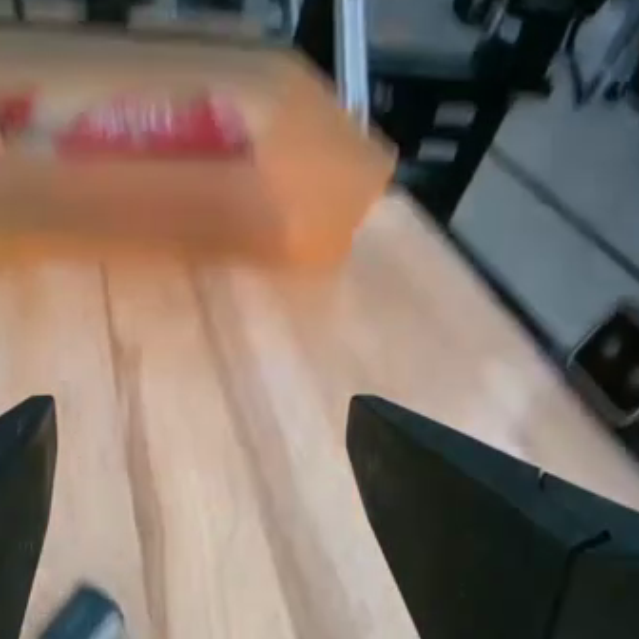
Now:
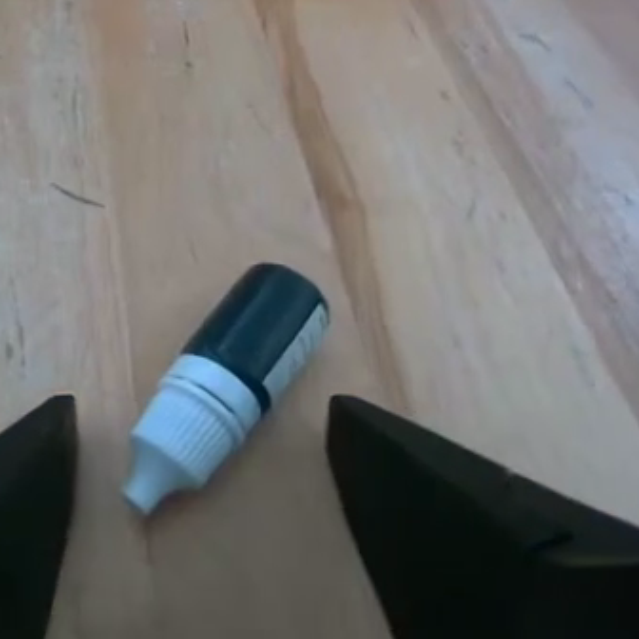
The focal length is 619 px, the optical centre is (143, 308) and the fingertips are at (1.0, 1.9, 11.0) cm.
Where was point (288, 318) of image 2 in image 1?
[95, 630]
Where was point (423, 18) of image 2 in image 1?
[221, 389]
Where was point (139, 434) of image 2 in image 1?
out of view
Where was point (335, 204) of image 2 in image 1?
[147, 531]
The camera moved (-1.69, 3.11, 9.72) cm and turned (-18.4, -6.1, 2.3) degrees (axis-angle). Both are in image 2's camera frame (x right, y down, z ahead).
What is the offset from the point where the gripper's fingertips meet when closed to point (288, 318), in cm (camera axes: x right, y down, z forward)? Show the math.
In image 1: (95, 630)
Lens distortion: small
Corrected for the turn = (95, 630) rotated by (18.4, 6.1, -2.3) degrees = (171, 407)
Disparity in x = 171 - 288 = -117 px
Pixels from centre = 171 - 143 = 28 px
Depth = (focal length × move right - pixels from centre × move ahead) / disparity = (619 × (-1.69) - 28 × 9.72) / (-117) = (-1046.11 - 272.16) / (-117) = -1318.27 / (-117) = 11.3 cm
Right of the camera = (x - centre x) × depth / focal length = (288 - 143) × 11.3 / 619 = 2.6 cm
Down from the camera = (y - centre y) × depth / focal length = (318 - 308) × 11.3 / 619 = 0.2 cm
Offset = (right, down, depth) - fingertips = (2.6, 0.2, 11.3) - (1.0, 1.9, 11.0) = (1.6, -1.7, 0.3) cm
If I closed now, would that point be between the fingertips? maybe
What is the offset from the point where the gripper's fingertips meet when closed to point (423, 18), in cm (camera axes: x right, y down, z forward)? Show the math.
In image 1: (221, 389)
Lens distortion: small
Corrected for the turn = (221, 389) rotated by (18.4, 6.1, -2.3) degrees = (290, 183)
Disparity in y = 183 - 18 = 165 px
Pixels from centre = 183 - 308 = -125 px
Depth = (focal length × move down - pixels from centre × move ahead) / disparity = (619 × 3.11 - (-125) × 9.72) / 165 = (1925.09 - (-1215)) / 165 = 3140.09 / 165 = 19.0 cm
Right of the camera ≈ 8.7 cm
Down from the camera ≈ -9.1 cm
Offset = (right, down, depth) - fingertips = (8.7, -9.1, 19.0) - (1.0, 1.9, 11.0) = (7.7, -11.0, 8.0) cm
If I closed now, would that point be between the fingertips? no
